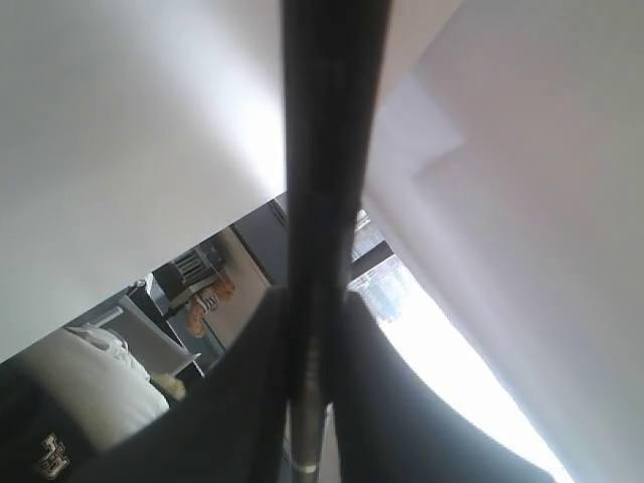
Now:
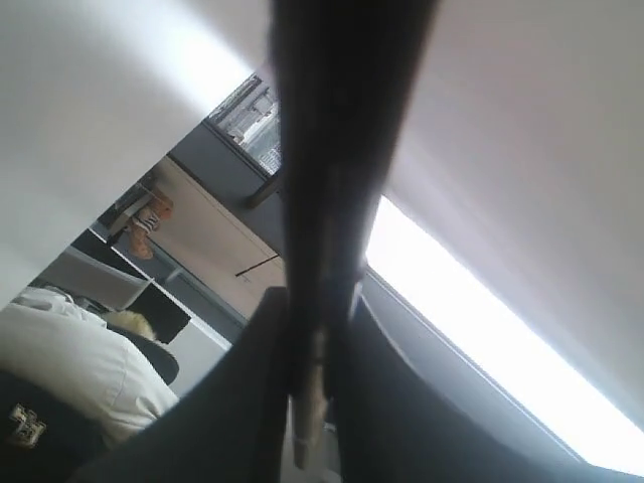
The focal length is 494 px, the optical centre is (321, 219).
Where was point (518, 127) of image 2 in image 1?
[582, 243]
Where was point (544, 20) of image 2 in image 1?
[606, 146]
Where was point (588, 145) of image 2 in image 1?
out of view
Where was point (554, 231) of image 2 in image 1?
[618, 359]
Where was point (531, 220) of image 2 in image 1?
[594, 343]
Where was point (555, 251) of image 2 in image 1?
[619, 381]
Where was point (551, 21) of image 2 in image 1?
[613, 148]
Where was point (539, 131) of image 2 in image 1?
[602, 249]
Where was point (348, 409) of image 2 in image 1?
on the gripper
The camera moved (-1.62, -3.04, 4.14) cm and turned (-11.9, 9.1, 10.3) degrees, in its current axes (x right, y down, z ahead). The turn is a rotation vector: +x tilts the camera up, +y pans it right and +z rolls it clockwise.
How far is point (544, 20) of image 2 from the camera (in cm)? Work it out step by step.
Match in image 1: (606, 146)
Lens distortion: small
Without the rotation = (606, 146) rotated by (11.9, -9.1, -10.3) degrees = (498, 3)
Parallax in x = 498 − 544 = -46 px
Pixels from centre = 498 − 321 = 177 px
Depth = (focal length × move right − pixels from centre × move ahead) ÷ parallax = (494 × (-1.62) − 177 × 4.14) ÷ (-46) = (-800.28 − 732.78) ÷ (-46) = -1533.06 ÷ (-46) = 33.3 cm
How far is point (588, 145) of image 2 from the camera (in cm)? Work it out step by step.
Match in image 1: out of view, so can't triangulate
Depth by eye ≈ 38.9 cm
